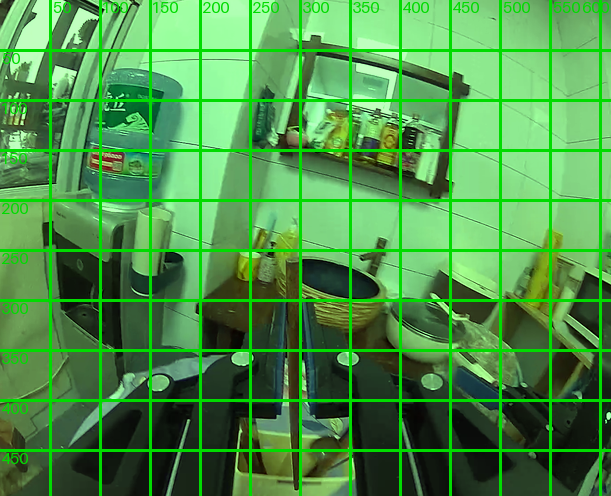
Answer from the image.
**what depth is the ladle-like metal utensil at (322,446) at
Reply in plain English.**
The ladle-like metal utensil at (322,446) has a depth from the camera of 10.8 inches.

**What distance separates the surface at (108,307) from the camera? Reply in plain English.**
From where the picture was taken, the surface at (108,307) is about 24.7 inches away.

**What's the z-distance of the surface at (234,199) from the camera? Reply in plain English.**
The distance between the lens and the surface at (234,199) is 35.7 inches.

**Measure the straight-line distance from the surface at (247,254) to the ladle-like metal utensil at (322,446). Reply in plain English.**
Straight-line distance, the surface at (247,254) to the ladle-like metal utensil at (322,446): 34.5 inches.

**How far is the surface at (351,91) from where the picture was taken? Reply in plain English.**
In this image, the depth of the surface at (351,91) is roughly 40.9 inches.

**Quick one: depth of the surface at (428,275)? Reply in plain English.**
The surface at (428,275) sits 45.5 inches from the camera.

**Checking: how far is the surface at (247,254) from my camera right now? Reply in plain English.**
Along the camera's viewing axis, the surface at (247,254) is 42.6 inches out.

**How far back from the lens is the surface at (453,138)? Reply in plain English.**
The estimated depth of the surface at (453,138) from the camera is 38.4 inches.

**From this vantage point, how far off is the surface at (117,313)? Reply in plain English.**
From the lens, the surface at (117,313) is about 25.7 inches away.

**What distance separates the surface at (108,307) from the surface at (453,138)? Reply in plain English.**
The surface at (108,307) and the surface at (453,138) sit about 55.4 inches from each other.

